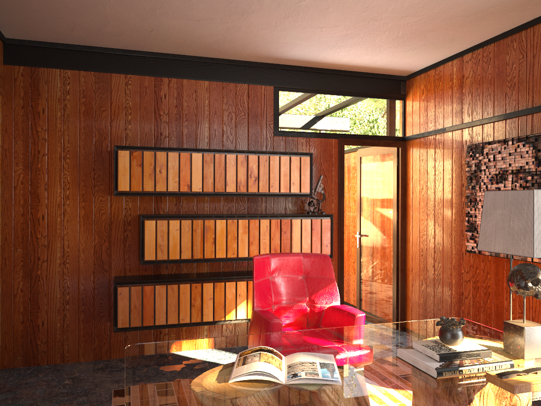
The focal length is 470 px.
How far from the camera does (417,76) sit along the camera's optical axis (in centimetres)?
454

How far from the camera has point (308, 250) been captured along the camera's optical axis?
13.4 ft

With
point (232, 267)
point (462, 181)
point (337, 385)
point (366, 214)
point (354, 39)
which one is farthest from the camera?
point (366, 214)

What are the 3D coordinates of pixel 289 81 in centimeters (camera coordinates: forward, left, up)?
(435, -17, 113)

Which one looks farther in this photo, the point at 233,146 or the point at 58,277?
the point at 233,146

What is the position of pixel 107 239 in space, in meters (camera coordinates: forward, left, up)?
(3.89, 1.35, -0.30)

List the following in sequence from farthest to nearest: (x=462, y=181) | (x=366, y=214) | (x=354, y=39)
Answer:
(x=366, y=214) > (x=462, y=181) > (x=354, y=39)

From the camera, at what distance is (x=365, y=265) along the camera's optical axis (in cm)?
522

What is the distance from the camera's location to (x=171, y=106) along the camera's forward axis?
4035 mm

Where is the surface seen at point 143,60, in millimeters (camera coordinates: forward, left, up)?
(3961, 1074, 1204)

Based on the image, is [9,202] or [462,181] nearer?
[9,202]

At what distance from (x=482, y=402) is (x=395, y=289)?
127 inches

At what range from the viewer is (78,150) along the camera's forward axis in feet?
12.5

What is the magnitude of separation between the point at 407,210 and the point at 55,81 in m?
3.40

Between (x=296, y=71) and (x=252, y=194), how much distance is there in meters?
1.29

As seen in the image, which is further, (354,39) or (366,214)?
(366,214)

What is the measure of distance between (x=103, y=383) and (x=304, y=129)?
2.71 m

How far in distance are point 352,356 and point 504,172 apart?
2095 millimetres

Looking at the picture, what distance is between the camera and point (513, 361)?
200 cm

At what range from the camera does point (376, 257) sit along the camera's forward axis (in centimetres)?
506

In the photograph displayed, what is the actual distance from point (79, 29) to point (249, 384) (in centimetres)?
292

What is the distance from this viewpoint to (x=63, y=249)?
3787 mm

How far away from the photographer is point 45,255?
12.3ft
